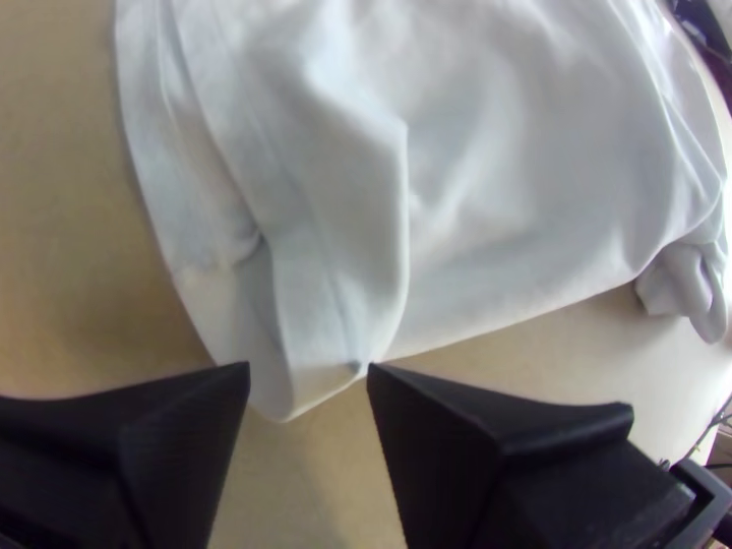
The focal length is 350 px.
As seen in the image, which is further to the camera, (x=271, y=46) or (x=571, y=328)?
(x=571, y=328)

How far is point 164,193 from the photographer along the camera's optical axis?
0.136m

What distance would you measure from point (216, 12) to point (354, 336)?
0.594 feet

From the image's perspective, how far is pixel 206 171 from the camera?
14.0cm

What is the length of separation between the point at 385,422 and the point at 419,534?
1.37 inches

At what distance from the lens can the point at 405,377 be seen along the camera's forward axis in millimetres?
85

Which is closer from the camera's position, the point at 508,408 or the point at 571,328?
the point at 508,408

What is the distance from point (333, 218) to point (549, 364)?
0.485 ft

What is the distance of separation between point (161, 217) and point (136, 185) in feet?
0.070

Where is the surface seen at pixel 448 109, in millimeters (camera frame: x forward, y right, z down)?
(162, 45, -83)

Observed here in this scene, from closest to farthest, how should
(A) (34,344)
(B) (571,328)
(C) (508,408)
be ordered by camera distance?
(C) (508,408)
(A) (34,344)
(B) (571,328)

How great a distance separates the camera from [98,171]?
128 millimetres

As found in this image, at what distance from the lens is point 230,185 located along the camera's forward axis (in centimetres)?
14.3

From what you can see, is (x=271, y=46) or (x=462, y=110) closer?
(x=271, y=46)

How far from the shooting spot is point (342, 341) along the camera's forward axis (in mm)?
140

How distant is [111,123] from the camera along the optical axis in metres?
0.129

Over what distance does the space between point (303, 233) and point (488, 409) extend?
0.342 feet

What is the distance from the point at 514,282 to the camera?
16.7cm

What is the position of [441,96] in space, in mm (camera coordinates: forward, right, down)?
(163, 42, -91)

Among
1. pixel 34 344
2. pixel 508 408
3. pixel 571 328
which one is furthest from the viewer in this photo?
pixel 571 328

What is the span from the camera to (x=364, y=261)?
14.2 centimetres

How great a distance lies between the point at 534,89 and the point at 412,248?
0.136m

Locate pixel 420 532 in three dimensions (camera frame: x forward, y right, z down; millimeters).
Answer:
(71, 17, 64)
